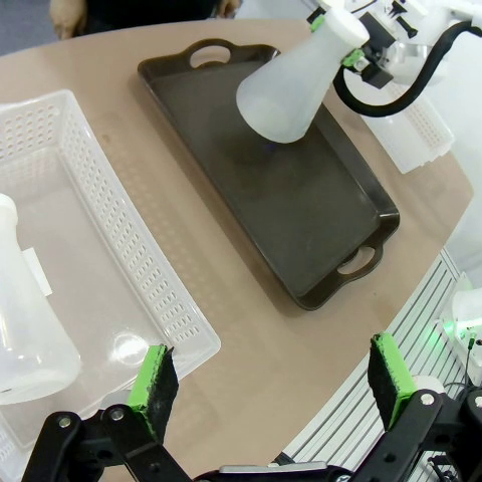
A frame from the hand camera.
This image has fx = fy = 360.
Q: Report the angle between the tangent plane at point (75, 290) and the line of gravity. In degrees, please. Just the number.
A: 89
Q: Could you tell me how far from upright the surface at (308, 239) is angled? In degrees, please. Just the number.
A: 89
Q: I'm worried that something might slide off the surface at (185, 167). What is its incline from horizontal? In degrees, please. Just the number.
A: 0
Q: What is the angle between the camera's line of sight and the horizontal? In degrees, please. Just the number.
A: 55
